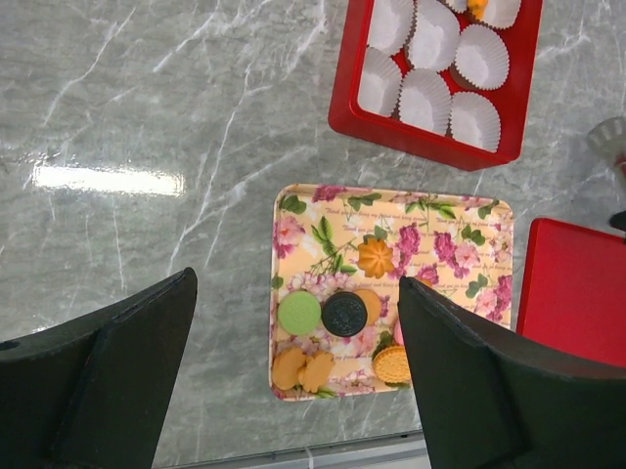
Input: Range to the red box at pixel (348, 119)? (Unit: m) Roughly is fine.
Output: Close to 0.36 meters.
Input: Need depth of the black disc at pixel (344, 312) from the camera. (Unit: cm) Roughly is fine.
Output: Estimated at 38 centimeters.
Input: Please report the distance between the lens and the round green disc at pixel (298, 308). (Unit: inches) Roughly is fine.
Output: The round green disc at pixel (298, 308) sits about 15 inches away.
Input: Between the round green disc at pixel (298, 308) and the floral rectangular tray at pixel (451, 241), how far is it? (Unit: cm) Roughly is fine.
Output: About 20 centimeters, straight-line.
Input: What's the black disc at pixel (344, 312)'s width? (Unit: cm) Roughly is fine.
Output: Looks like 4 centimeters.
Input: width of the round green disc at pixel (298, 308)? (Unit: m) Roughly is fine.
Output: Roughly 0.04 meters.
